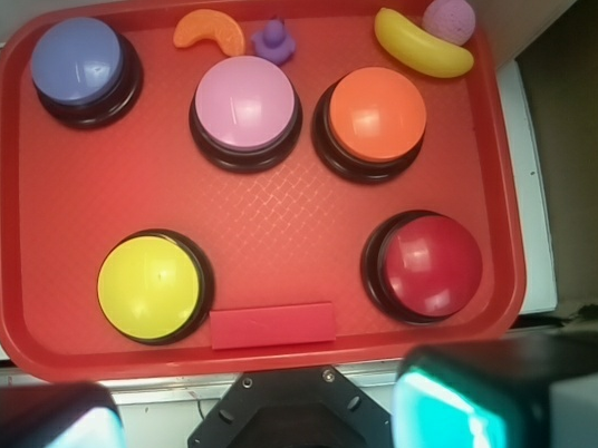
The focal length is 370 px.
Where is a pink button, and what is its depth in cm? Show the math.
Location: (244, 104)
Endpoints: (198, 88), (294, 123)
Apparent size = √((294 - 198)² + (123 - 88)²) = 102 px
Actual size ≈ 7.3 cm
Depth = focal length × actual size / apparent size = 370 × 7.3 / 102 = 26.5 cm
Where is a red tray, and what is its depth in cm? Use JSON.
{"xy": [37, 221], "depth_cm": 28.1}
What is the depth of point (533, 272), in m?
0.303
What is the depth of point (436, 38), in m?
0.269
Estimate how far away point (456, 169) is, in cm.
28.8
